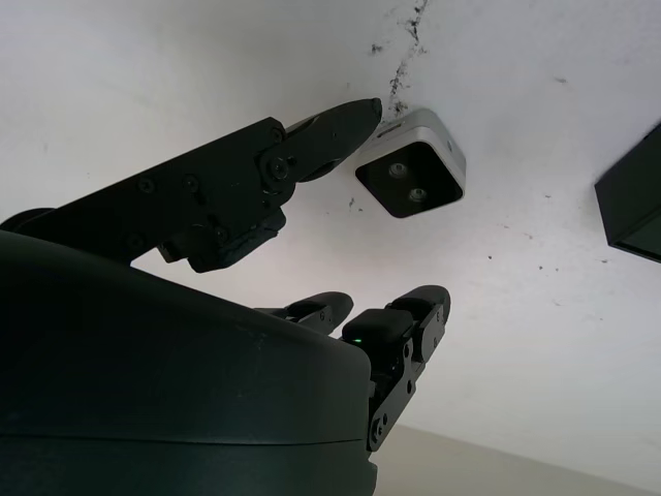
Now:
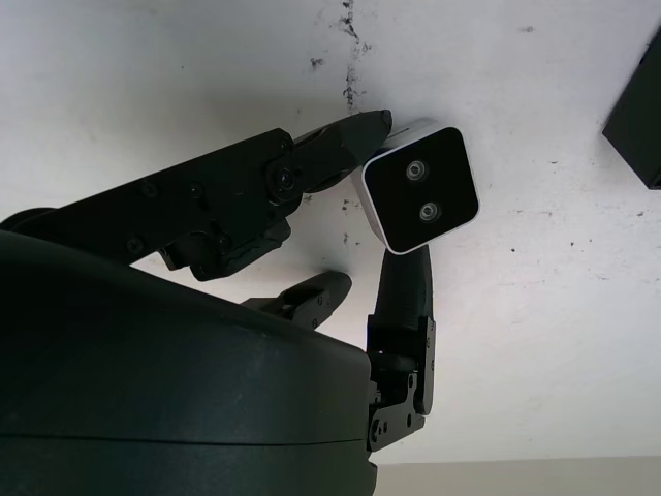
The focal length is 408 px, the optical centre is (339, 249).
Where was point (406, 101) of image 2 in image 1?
[441, 106]
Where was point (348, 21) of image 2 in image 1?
[414, 24]
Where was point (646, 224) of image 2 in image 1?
[605, 270]
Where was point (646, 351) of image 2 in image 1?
[572, 375]
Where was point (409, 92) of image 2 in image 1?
[446, 99]
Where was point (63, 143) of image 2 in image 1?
[133, 43]
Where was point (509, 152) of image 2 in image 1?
[513, 175]
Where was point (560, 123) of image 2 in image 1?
[562, 166]
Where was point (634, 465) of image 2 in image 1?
[532, 466]
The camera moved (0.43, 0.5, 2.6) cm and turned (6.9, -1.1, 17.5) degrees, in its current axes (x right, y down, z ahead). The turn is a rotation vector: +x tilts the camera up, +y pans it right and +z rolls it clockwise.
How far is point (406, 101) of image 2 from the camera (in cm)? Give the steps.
Match in image 1: (441, 106)
Lens distortion: small
Corrected for the turn = (441, 106) rotated by (-6.9, 1.1, -17.5) degrees = (406, 134)
Parallax in y = 134 − 101 = 33 px
Pixels from centre = 134 − 249 = -115 px
Depth = (focal length × move down − pixels from centre × move ahead) / parallax = (408 × 0.5 − (-115) × 2.6) / 33 = (204 − (-299)) / 33 = 503 / 33 = 15.2 cm
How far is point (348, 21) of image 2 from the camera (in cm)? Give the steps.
Match in image 1: (414, 24)
Lens distortion: small
Corrected for the turn = (414, 24) rotated by (-6.9, 1.1, -17.5) degrees = (357, 71)
Parallax in y = 71 − 21 = 50 px
Pixels from centre = 71 − 249 = -178 px
Depth = (focal length × move down − pixels from centre × move ahead) / parallax = (408 × 0.5 − (-178) × 2.6) / 50 = (204 − (-462.8)) / 50 = 666.8 / 50 = 13.3 cm
